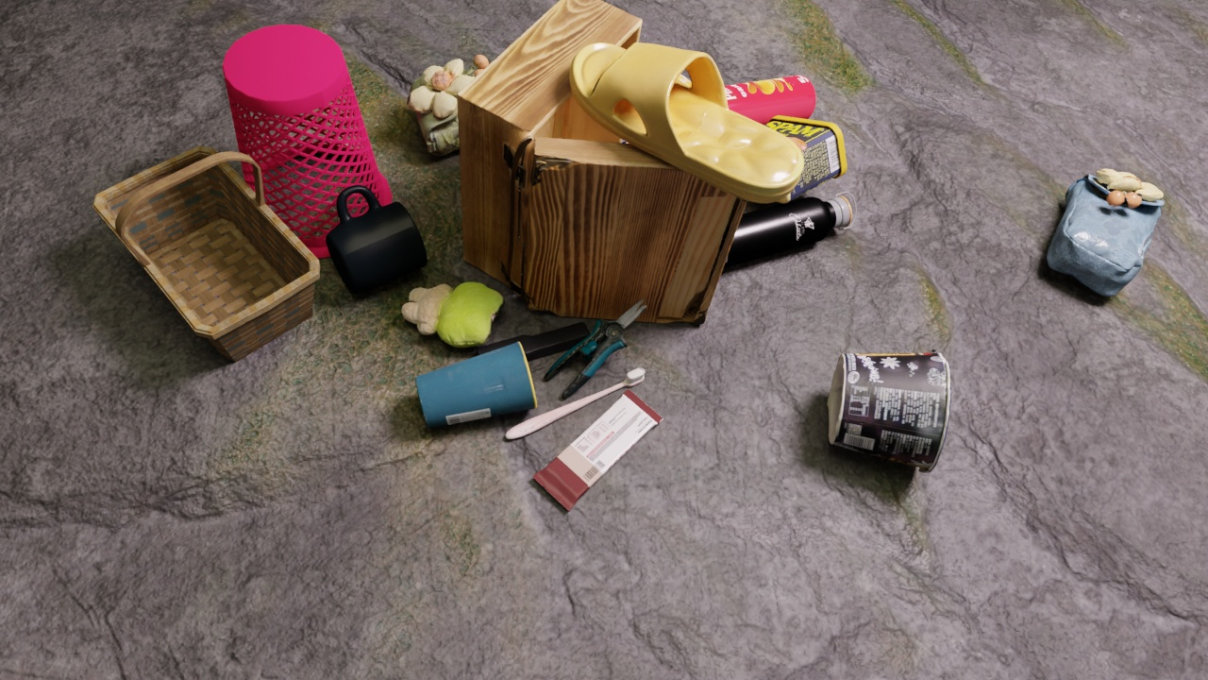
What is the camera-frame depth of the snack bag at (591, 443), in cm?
96.4
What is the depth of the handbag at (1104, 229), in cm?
116.5
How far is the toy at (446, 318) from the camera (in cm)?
102.5
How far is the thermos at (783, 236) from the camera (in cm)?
113.8
